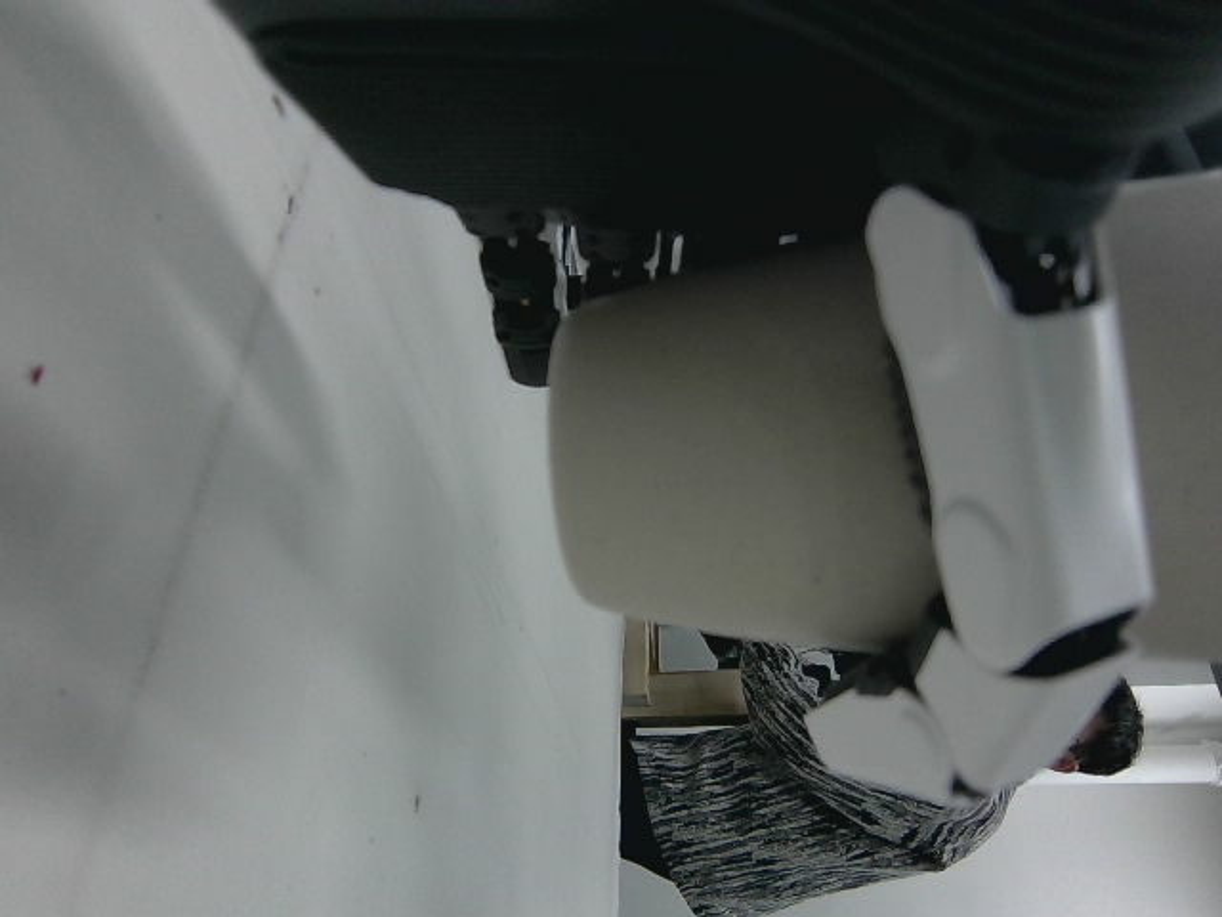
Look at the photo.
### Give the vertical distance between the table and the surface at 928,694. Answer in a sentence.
Its height is 14.6 cm.

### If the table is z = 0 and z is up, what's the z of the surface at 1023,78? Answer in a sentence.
Its height is 14.4 cm.

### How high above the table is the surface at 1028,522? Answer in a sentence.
Its height is 15.0 cm.

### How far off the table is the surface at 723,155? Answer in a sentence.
Its height is 12.4 cm.

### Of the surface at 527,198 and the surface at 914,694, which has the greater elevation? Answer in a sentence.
The surface at 914,694 is higher.

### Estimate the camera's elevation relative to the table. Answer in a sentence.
It's 12.0 cm up.

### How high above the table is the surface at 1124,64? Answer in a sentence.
Its height is 15.0 cm.

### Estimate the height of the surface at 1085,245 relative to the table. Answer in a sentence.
It's 15.3 cm up.

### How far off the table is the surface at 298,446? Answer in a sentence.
It's 0.0 cm up.

